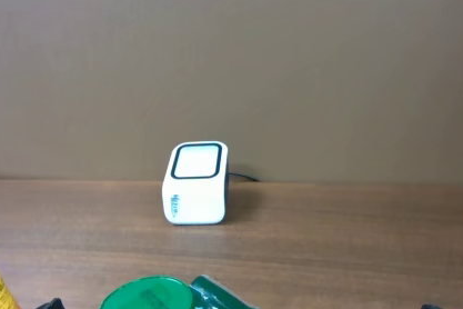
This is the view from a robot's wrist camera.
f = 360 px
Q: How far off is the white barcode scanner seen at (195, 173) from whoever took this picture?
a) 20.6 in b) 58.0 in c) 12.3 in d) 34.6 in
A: a
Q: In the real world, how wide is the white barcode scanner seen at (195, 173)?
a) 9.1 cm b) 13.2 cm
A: a
